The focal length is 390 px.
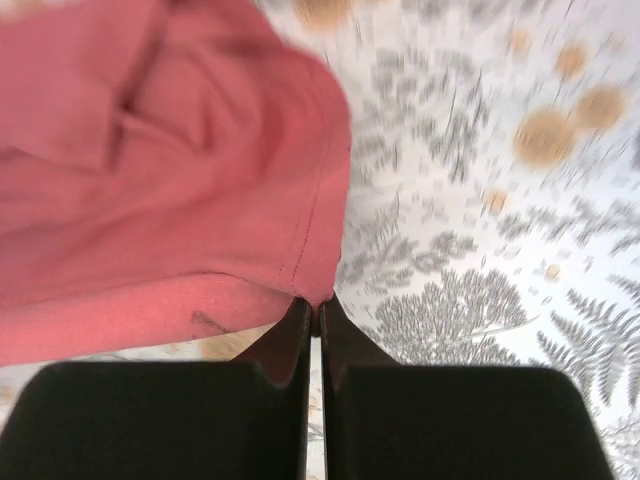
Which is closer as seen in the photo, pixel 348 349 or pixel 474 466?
pixel 474 466

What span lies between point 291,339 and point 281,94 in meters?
0.22

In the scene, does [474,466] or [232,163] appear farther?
[232,163]

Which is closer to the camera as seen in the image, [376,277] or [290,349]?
[290,349]

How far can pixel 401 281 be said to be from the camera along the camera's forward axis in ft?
0.95

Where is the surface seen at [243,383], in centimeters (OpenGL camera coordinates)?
(-0.7, -1.2, -3.4)

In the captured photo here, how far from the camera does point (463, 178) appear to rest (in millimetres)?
277

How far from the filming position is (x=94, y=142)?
0.28m

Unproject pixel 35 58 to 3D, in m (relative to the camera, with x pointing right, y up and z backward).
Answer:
(-0.203, 0.132, -0.277)

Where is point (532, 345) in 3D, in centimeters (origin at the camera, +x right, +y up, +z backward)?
(15.6, -7.4, -28.7)

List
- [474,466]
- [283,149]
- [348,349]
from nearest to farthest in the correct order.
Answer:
[474,466] → [348,349] → [283,149]

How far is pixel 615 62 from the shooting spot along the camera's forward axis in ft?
0.85

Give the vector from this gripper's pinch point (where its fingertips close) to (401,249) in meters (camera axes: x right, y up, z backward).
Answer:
(0.061, 0.015, -0.138)

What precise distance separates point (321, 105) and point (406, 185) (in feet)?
0.27

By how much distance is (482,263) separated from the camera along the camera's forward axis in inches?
11.14

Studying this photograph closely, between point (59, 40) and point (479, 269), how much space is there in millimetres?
341

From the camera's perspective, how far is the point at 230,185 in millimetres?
271

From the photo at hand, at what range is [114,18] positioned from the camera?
270 mm

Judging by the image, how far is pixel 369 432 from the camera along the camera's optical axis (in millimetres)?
31

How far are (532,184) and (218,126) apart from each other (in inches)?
8.86

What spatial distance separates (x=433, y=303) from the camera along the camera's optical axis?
0.29 m

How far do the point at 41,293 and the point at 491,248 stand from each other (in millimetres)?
314

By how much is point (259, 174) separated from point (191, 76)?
0.286ft

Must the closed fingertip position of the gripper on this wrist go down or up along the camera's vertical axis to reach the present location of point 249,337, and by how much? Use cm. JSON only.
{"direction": "down", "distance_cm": 5.2}

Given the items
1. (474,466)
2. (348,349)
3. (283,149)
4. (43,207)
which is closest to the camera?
(474,466)

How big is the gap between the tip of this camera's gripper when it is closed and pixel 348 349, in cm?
6.3

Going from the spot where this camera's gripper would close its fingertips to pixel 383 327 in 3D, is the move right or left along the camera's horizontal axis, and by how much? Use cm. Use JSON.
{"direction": "right", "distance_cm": 4.9}
